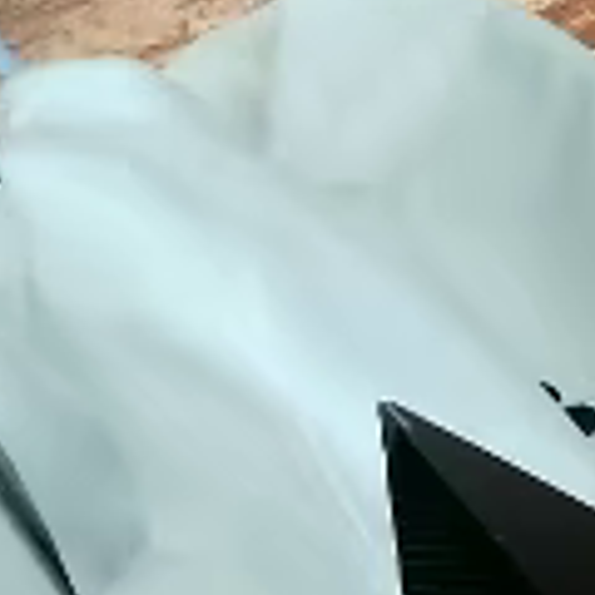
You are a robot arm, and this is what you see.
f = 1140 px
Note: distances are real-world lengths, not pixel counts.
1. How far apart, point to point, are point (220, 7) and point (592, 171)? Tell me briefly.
Just about 8.4 inches.
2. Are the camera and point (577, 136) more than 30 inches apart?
no
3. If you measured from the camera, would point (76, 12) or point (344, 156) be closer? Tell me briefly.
Point (344, 156).
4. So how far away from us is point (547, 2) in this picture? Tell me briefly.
Estimated at 21.8 inches.
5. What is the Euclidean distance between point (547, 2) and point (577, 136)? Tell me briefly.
3.5 inches
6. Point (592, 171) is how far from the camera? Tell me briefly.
That's 19.4 inches.
